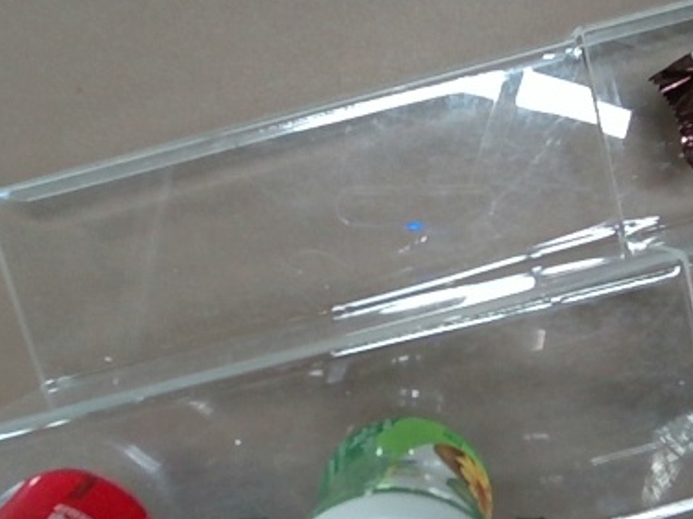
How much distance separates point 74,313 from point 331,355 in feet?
0.36

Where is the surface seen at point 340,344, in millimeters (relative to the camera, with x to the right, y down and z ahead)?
(-2, 35, 296)

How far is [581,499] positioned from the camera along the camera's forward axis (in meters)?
0.28

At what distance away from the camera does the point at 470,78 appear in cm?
28.8

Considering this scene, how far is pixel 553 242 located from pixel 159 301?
165 mm

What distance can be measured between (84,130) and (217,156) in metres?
0.06

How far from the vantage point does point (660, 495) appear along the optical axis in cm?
27.9

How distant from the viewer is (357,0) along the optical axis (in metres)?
0.29

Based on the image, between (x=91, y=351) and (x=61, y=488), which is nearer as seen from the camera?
(x=61, y=488)

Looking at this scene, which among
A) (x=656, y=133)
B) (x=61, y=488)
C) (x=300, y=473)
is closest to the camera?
(x=61, y=488)

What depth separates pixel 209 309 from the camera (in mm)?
305

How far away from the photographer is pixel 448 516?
13.1cm

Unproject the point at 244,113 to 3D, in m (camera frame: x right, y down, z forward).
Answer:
(-0.040, -0.059, 0.300)

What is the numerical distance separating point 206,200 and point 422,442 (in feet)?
0.52

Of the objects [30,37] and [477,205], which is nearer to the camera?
[477,205]

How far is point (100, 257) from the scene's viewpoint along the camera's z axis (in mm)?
310

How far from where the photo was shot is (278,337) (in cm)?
30.1
